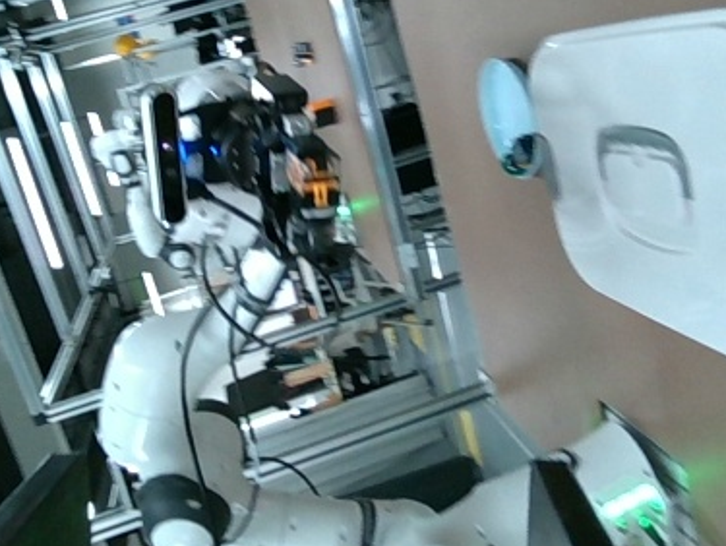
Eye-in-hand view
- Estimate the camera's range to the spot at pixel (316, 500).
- Relative to the camera, the spot at pixel (316, 500) sits at a depth of 935 mm.
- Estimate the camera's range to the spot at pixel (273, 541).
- Relative to the camera, the spot at pixel (273, 541) sits at a depth of 879 mm.
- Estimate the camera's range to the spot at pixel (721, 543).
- Relative to the camera, the spot at pixel (721, 543) sits at a depth of 962 mm.
